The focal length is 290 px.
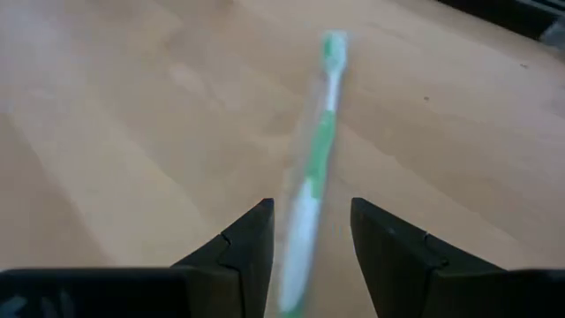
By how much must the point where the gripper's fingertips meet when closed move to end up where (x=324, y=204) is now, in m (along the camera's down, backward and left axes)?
(0.005, -0.043, -0.011)

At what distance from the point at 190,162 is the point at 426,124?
147mm

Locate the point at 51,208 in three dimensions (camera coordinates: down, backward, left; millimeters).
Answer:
(27, -158, 130)

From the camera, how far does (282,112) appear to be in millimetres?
186

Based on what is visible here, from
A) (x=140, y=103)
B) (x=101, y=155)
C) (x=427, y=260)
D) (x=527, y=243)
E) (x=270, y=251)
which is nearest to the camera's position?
(x=427, y=260)

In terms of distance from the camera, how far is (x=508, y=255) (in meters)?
0.134

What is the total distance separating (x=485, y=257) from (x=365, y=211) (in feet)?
0.286

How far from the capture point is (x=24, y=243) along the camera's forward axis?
14.7 centimetres

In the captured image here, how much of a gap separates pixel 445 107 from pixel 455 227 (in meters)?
0.081

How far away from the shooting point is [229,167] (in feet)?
0.546

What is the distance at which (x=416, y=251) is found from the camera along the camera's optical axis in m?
0.064

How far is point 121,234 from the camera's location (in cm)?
14.8

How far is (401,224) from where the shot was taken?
0.262 ft

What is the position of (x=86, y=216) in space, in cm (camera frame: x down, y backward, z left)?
(3.1, -15.4, 10.8)

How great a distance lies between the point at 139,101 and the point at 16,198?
0.090 m

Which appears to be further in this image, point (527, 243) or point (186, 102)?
point (186, 102)

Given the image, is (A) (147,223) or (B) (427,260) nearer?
(B) (427,260)

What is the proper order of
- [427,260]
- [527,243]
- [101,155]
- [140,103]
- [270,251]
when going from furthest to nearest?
[140,103], [101,155], [527,243], [270,251], [427,260]

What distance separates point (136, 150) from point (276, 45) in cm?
12.9

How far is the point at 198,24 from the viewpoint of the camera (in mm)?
242

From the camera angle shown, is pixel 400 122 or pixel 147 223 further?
pixel 400 122

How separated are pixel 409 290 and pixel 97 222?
156mm

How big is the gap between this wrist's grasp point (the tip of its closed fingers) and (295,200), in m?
0.044

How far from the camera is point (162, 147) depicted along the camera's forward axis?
0.577 feet

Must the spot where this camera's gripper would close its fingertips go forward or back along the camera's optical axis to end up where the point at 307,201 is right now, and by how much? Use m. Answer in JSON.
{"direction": "forward", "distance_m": 0.041}

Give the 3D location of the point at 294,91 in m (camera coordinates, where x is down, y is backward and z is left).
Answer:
(-0.047, -0.196, -0.007)

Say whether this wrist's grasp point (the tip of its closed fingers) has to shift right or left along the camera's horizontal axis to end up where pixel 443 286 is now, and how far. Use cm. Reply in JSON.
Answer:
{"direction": "right", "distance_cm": 2.0}
